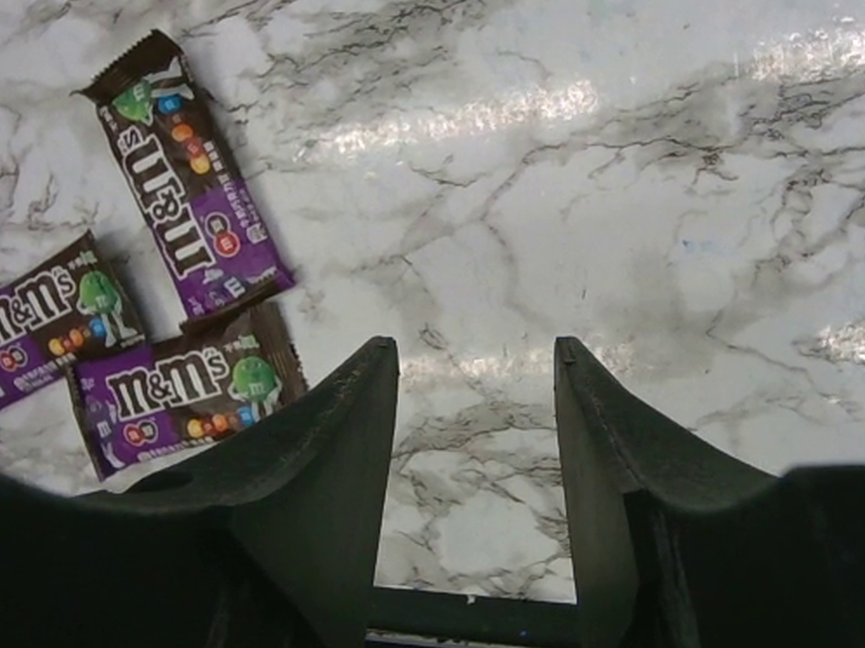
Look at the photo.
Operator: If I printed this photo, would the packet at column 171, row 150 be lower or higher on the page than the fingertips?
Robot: higher
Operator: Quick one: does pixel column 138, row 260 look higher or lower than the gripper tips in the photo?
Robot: higher
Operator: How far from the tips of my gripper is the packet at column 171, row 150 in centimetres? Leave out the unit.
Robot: 22.1
